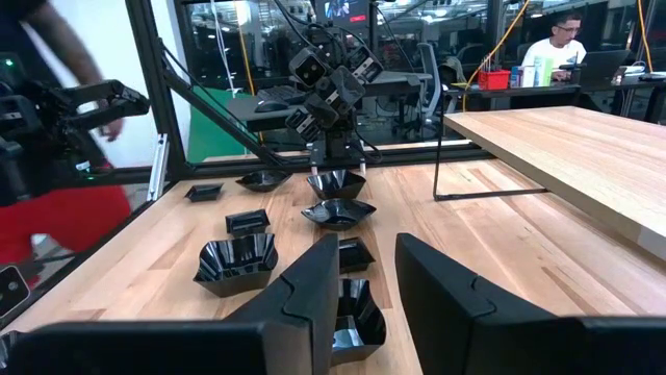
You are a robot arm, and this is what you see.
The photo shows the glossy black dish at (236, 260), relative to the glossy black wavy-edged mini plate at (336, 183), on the left.
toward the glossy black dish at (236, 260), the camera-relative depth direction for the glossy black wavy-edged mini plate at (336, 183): closer
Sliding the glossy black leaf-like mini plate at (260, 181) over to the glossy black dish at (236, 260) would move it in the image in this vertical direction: down.
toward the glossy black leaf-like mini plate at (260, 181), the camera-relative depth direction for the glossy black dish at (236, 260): farther
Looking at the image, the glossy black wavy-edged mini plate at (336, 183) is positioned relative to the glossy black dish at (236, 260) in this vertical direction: up.
